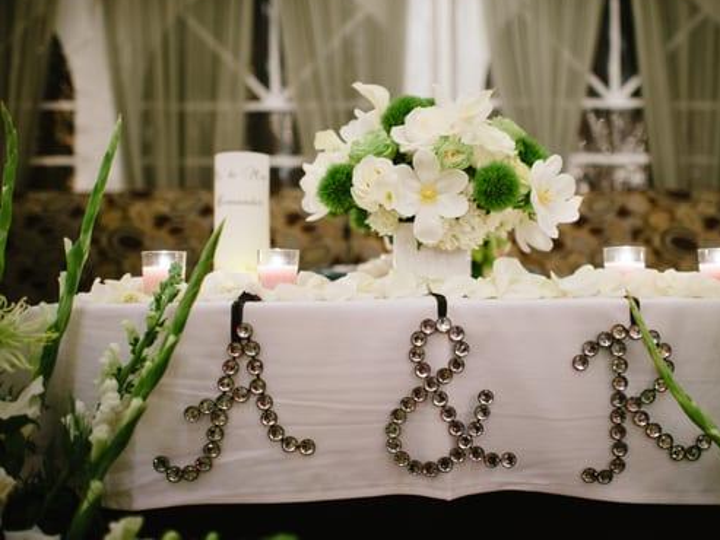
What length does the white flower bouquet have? Roughly 41.9 cm
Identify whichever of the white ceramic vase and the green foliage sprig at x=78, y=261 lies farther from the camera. The white ceramic vase
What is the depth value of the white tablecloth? Roughly 106.4 cm
